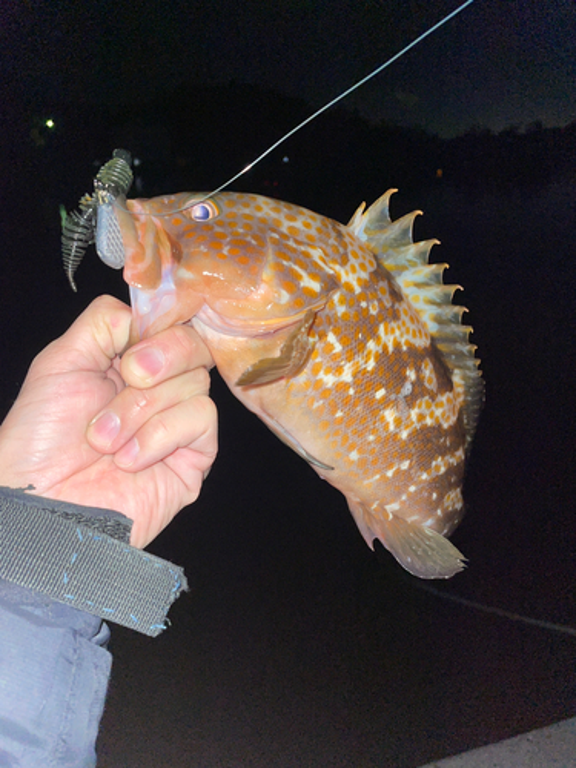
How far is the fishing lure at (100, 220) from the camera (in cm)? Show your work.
Edges: (124, 150), (75, 291)
True size ≈ 6.6 cm
Size in pixels = sqrt((124 - 75)^2 + (291 - 150)^2) = 149 px
Focal length ≈ 590 px
Distance = focal length * true size / size in pixels = 590 * 6.6 / 149 = 26.1 cm
